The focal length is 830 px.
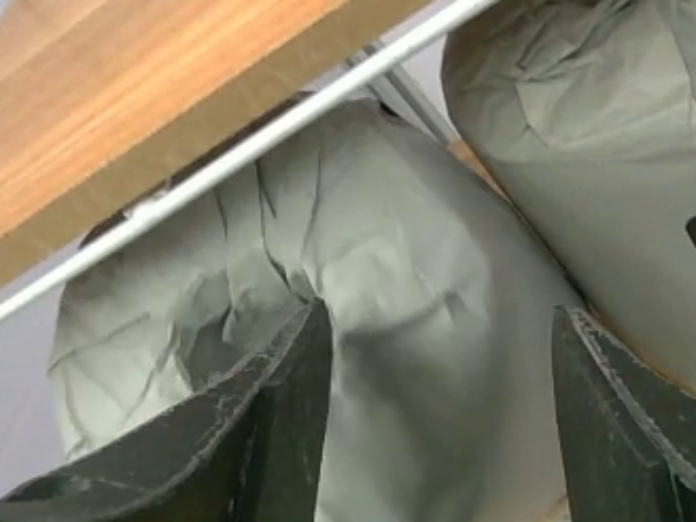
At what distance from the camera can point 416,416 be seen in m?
0.158

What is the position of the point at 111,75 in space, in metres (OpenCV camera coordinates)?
(-0.049, -0.039, 0.180)

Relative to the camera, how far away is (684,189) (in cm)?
15.5

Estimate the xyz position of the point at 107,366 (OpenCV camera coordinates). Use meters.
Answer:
(-0.049, 0.021, 0.178)

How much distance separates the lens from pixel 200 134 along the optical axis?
5.65 inches

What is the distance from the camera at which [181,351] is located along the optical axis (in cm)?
17.1

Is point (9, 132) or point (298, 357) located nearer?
point (298, 357)

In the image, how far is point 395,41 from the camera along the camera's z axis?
0.436 feet

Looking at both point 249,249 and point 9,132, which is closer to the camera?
point 249,249

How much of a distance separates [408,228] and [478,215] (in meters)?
0.018

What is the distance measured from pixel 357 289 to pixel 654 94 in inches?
2.63

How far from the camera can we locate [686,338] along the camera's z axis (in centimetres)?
19.3

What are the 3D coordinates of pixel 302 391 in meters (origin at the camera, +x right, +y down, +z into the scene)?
(-0.006, 0.019, 0.124)

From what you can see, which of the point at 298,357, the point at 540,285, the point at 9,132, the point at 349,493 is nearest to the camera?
the point at 298,357

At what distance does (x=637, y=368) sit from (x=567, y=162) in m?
0.060

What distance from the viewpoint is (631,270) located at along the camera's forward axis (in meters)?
0.176

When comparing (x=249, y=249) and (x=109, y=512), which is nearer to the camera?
(x=109, y=512)

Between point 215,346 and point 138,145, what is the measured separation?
0.046 meters

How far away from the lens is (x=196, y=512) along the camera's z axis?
7.5 cm

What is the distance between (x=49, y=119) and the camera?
7.34 inches

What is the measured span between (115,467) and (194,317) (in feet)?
0.290

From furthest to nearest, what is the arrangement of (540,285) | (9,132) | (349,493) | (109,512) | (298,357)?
(9,132) > (540,285) > (349,493) > (298,357) > (109,512)

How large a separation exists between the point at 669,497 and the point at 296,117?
0.091 meters
